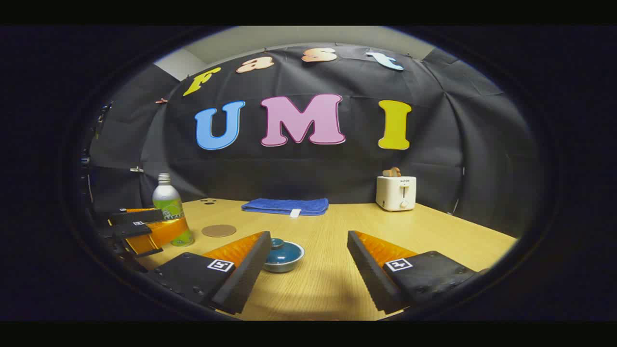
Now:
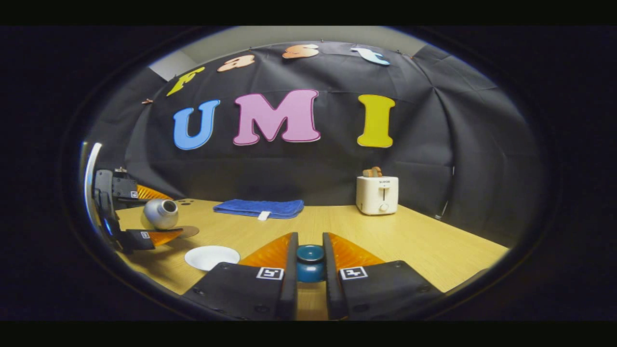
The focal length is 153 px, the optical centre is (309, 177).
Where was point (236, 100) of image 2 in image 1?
[262, 102]
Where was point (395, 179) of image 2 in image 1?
[413, 179]
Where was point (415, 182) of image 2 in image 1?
[429, 181]
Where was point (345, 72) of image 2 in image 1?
[365, 77]
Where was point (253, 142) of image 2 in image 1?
[281, 144]
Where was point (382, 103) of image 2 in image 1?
[400, 109]
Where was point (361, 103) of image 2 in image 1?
[381, 109]
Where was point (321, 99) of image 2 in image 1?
[344, 103]
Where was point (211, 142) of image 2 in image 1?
[237, 143]
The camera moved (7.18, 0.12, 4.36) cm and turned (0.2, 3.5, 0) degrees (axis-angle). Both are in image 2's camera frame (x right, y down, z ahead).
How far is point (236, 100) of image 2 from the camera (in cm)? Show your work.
Match in image 1: (262, 102)
Lens distortion: too large to triangulate
Depth by eye ≈ 56.4 cm
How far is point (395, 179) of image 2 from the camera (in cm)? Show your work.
Match in image 1: (413, 179)
Lens distortion: too large to triangulate
Depth by eye ≈ 47.6 cm
